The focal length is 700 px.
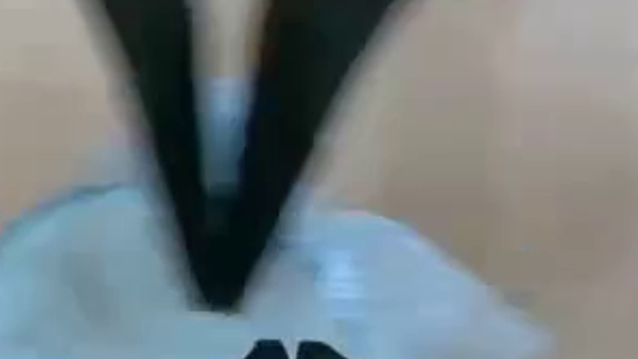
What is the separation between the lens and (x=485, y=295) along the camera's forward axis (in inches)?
8.22

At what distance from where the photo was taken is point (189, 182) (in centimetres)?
9.0

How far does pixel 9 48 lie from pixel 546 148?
16.6 centimetres

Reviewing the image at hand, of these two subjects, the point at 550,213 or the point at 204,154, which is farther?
the point at 550,213

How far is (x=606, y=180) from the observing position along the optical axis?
22.1 cm

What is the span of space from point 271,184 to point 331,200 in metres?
0.121

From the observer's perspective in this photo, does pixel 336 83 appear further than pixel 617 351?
No

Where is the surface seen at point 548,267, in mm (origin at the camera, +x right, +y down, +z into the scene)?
(67, 26, 213)

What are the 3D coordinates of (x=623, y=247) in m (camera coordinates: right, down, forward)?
(0.090, 0.021, 0.217)

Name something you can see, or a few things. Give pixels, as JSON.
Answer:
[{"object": "plastic bag", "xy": [243, 323]}]

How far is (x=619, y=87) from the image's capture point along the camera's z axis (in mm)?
228

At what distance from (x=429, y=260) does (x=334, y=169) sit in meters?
0.039

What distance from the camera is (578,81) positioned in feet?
0.746

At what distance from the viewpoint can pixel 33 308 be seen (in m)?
0.195

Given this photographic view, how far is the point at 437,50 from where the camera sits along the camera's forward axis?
225 mm

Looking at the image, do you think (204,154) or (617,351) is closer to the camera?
(204,154)

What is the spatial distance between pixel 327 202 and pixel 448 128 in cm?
4.3

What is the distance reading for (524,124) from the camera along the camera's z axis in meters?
0.222
